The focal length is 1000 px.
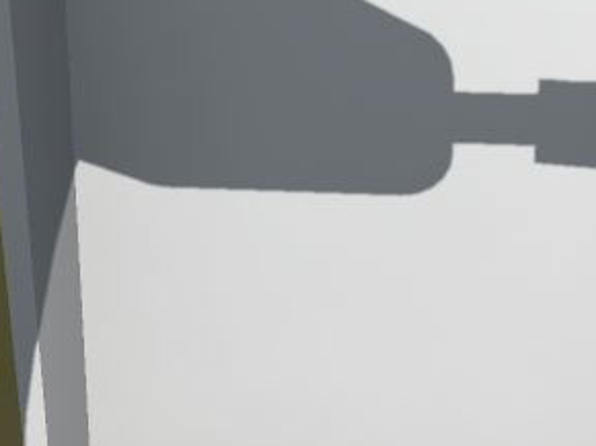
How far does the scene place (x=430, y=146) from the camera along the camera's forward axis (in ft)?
0.672

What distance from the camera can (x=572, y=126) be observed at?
0.643 ft

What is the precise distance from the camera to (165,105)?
211 millimetres

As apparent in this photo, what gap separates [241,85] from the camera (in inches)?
8.06

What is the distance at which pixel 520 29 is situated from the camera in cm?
18.7

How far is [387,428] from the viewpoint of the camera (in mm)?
253

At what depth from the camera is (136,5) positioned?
199mm

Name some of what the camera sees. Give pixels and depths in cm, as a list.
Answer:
- tray (449, 56): 19.3 cm

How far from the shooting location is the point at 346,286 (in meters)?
0.230
